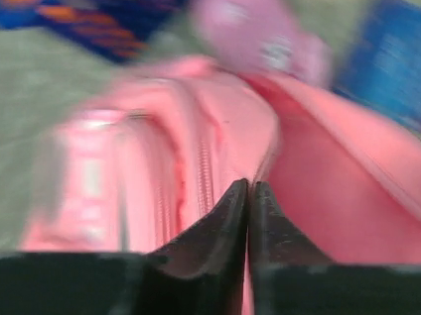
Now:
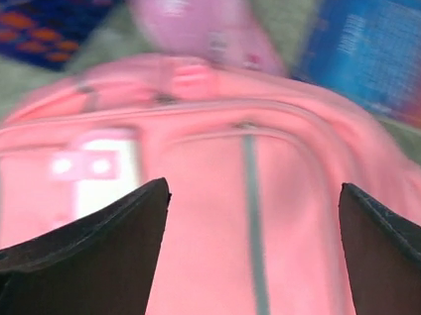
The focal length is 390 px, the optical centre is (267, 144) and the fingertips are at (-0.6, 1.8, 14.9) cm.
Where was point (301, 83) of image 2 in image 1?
[342, 98]
